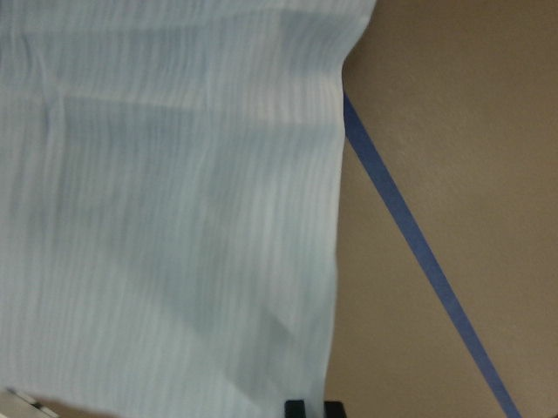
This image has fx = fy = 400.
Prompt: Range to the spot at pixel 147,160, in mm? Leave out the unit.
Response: 209

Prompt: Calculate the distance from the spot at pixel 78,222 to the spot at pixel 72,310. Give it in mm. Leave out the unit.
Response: 52

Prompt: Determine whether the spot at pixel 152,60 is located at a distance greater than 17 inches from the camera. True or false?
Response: false

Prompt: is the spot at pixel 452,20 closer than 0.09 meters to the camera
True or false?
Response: false

